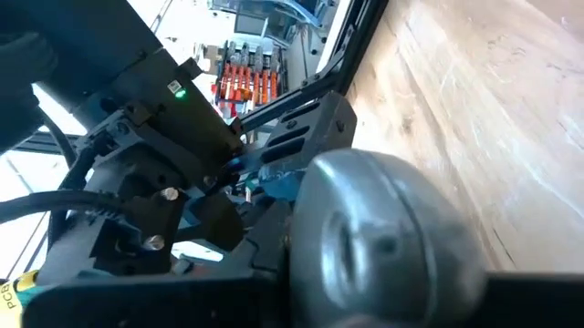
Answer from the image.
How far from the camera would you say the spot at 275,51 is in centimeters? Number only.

342

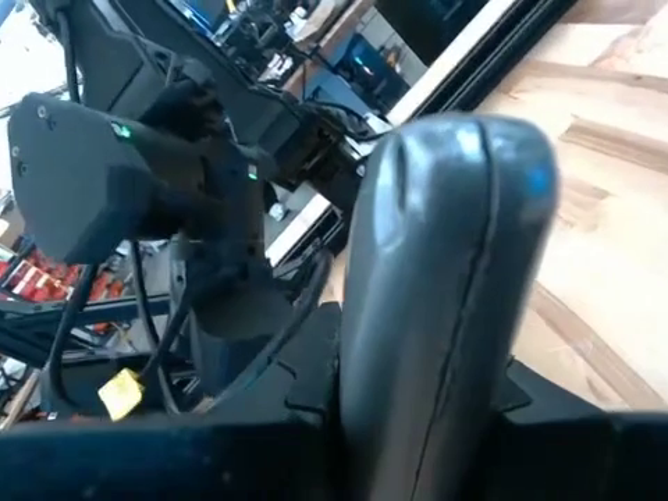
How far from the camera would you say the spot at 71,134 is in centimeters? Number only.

19

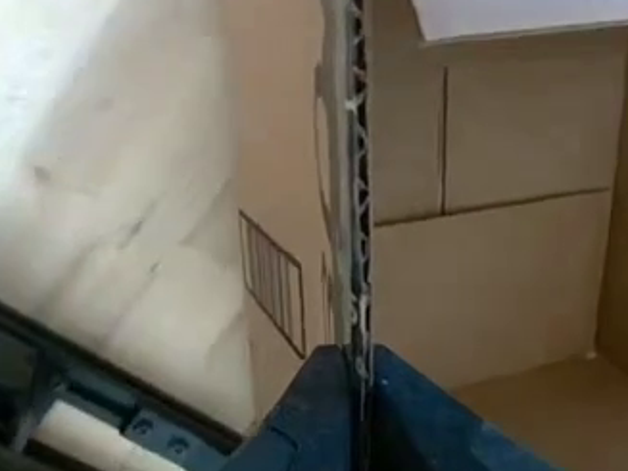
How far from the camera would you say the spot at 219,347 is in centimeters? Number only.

31

